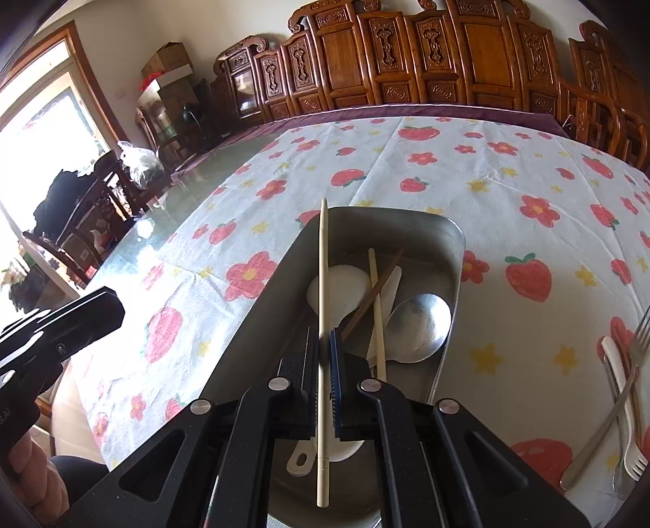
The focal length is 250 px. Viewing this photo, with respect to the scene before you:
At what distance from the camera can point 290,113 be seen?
1.253 m

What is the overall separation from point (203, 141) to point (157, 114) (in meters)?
0.484

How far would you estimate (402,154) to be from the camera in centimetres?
34.9

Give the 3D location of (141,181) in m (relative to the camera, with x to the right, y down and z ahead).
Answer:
(-1.249, -0.634, 1.298)

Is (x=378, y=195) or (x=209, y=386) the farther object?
(x=378, y=195)

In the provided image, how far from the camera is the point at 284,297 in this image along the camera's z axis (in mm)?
188

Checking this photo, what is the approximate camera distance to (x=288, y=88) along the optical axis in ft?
3.762

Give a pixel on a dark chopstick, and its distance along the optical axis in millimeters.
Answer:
[380,282], 189 millimeters

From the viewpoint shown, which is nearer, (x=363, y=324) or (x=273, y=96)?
(x=363, y=324)

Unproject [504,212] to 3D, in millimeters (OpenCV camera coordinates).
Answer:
(199, -67, 216)

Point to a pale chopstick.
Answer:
[323, 263]

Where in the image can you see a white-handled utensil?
[621,389]

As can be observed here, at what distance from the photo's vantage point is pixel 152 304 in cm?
30.0

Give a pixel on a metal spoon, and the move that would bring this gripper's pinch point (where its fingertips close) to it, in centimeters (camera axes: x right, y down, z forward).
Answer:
(418, 325), offset (6.2, -0.3, 2.6)

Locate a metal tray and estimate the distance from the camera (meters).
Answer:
[455, 243], 0.157 meters

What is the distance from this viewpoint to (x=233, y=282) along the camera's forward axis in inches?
10.64

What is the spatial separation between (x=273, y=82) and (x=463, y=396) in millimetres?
1645

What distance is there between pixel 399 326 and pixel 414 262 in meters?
0.067

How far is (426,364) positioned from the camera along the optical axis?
154 millimetres

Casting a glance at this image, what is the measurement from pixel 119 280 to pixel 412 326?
55.4 centimetres

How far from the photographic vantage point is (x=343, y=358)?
96mm

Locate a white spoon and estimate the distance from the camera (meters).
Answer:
(341, 284), 0.193 meters

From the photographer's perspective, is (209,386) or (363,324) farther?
(363,324)
